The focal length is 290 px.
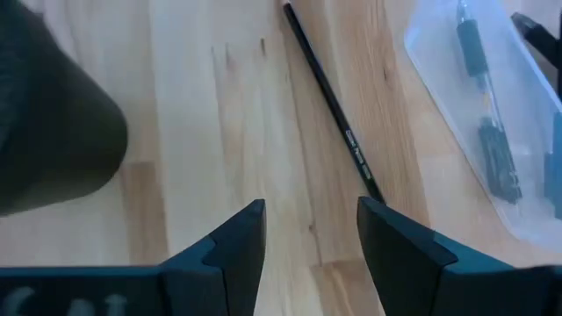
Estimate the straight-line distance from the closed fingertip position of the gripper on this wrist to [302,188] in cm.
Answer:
9.5

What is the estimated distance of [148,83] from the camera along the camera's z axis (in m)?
0.220

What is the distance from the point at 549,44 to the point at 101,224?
0.357 meters

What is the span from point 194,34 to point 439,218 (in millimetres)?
231

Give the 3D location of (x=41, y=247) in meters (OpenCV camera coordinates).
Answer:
(-0.174, 0.062, 0.202)

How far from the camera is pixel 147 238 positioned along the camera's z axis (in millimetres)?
201

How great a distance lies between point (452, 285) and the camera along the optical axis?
5.5 cm

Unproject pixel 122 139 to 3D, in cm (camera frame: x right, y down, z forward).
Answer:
(-11.6, -1.5, 20.3)

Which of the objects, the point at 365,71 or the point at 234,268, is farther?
the point at 365,71

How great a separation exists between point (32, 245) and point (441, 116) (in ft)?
1.026

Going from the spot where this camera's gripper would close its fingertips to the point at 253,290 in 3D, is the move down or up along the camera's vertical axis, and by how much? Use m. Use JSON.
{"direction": "down", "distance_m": 0.020}

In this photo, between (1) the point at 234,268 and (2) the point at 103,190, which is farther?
(2) the point at 103,190

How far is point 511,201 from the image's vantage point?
0.200 m

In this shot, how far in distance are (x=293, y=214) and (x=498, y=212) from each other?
0.145m

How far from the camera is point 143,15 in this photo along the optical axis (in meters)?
0.229

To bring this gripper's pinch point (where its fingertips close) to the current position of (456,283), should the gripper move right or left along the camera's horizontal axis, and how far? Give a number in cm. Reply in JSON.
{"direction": "right", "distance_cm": 2.3}

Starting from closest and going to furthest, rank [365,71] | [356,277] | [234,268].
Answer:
[234,268] < [356,277] < [365,71]

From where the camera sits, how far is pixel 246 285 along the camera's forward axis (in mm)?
76

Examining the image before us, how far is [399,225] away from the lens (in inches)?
3.15

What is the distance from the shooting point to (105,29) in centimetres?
22.8

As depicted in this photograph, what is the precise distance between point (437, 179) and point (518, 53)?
11.9cm

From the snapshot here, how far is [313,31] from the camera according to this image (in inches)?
8.81

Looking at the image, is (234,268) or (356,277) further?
(356,277)

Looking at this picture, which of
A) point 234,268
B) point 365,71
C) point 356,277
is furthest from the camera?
point 365,71

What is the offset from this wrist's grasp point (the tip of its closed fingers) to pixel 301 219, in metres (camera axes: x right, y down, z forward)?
(0.003, 0.023, 0.092)

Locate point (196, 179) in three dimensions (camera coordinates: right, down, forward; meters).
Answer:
(-0.064, 0.014, 0.207)

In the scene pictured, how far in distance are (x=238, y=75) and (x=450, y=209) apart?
7.22 inches
